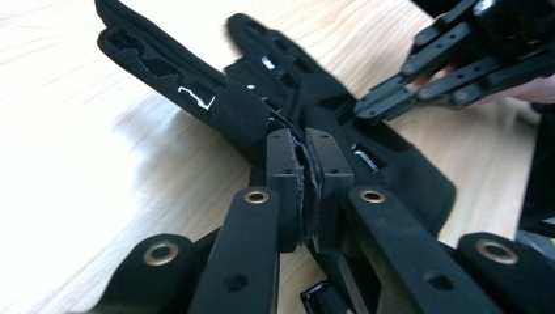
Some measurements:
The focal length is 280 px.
* **depth at the spot at (367,88):** 265 millimeters.
* **the spot at (251,117) camera distance:** 126 millimeters.
* **nearest pick (the spot at (187,102), the spot at (445,81)):** The spot at (187,102).
* **the spot at (344,17) depth estimate:** 311 millimeters.
* **distance the spot at (445,81) to the spot at (250,192):** 180 millimeters.
* **depth reading for the spot at (208,58):** 217 millimeters.
